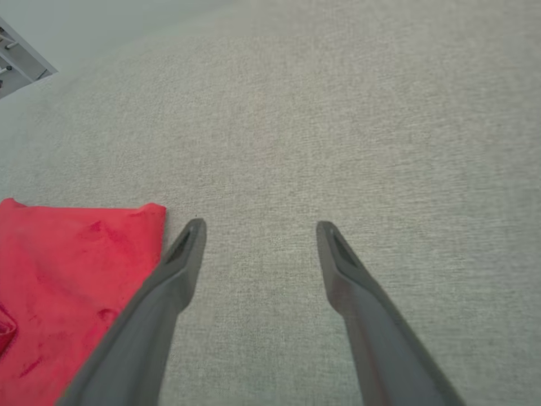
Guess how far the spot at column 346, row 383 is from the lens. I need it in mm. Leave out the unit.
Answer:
135
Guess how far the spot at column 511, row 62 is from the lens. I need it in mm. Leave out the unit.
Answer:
182
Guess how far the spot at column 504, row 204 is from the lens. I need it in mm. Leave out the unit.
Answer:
147
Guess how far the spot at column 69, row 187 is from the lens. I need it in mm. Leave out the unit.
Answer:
249
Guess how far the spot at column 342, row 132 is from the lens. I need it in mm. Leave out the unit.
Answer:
190
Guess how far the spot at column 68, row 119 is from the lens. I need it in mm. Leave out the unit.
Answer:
311
